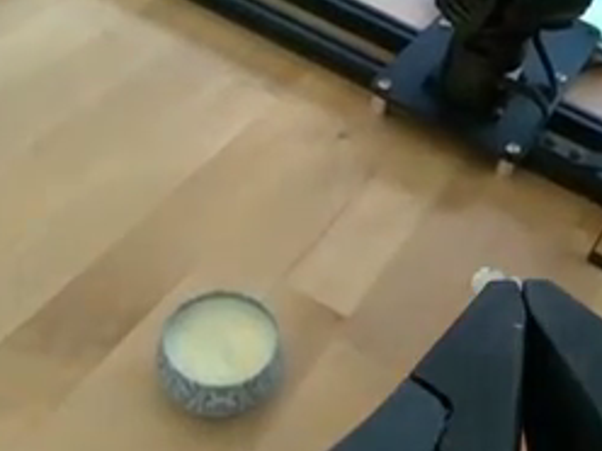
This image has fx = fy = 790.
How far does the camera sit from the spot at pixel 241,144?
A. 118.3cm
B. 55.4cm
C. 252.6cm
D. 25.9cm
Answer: B.
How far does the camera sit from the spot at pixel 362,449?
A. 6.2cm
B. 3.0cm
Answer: A.
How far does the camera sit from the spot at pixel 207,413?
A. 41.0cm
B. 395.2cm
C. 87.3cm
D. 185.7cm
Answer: A.
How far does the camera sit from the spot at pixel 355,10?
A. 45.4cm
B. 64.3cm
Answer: B.
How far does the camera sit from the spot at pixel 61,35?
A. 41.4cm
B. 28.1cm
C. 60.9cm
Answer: C.
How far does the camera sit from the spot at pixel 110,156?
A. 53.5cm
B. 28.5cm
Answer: A.
